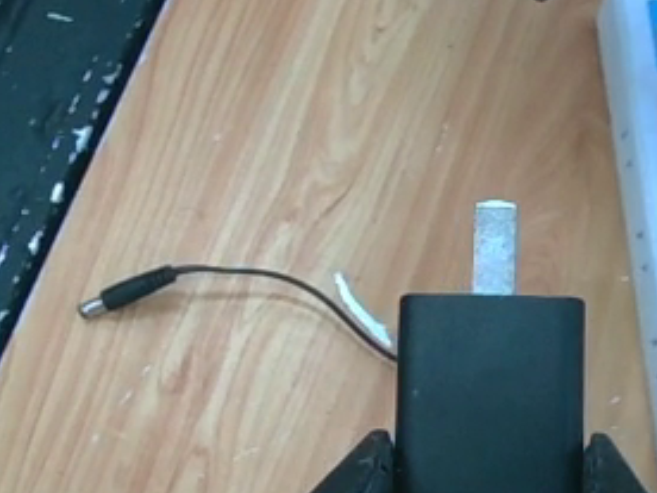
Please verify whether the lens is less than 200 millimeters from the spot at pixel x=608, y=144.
No
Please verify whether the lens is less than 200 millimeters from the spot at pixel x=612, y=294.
No
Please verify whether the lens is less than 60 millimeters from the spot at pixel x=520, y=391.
No
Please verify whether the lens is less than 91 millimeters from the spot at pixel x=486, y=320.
No
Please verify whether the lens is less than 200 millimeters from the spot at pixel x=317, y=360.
No
